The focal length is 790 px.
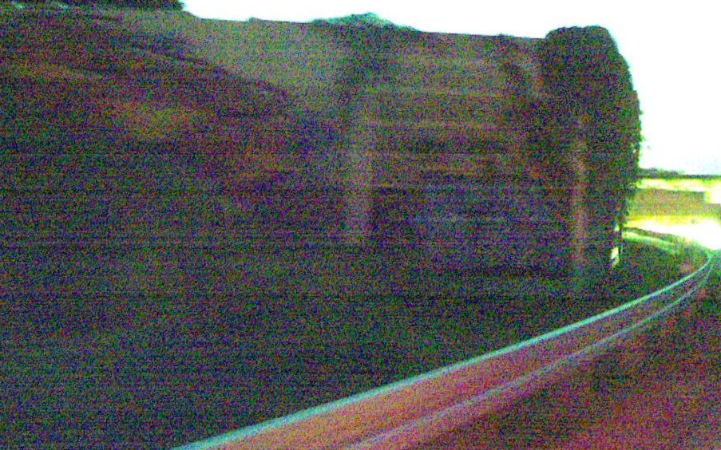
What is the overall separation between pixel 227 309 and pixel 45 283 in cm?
155

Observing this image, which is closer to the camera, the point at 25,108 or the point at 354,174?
the point at 25,108

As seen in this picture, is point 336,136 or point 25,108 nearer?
point 25,108

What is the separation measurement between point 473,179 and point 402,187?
1307 millimetres

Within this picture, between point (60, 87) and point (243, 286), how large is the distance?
589 cm

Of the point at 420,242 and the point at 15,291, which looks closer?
the point at 15,291

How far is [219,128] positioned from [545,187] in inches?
224

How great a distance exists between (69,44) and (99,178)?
3.93 meters

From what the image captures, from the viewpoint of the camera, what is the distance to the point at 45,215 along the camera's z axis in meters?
7.02

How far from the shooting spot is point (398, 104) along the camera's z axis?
1307cm

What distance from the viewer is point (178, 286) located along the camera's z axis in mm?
6838

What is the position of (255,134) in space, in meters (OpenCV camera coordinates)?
(-1.62, -1.34, 12.17)

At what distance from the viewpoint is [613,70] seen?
46.8 feet

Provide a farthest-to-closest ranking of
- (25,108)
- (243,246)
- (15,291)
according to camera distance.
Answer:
(25,108) > (243,246) > (15,291)

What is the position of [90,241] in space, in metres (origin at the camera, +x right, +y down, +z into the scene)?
(-2.30, 0.14, 6.54)

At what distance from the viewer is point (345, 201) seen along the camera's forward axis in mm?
12836

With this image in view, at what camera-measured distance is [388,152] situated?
1308cm

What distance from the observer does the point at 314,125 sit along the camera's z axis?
12554 mm

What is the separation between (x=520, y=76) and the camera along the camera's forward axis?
13.9 meters

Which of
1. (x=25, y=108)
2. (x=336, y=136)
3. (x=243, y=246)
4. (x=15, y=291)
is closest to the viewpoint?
(x=15, y=291)

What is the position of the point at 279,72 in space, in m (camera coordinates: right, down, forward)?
(-1.26, -2.28, 12.27)

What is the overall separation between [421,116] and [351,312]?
5.65m

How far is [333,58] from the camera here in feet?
41.4
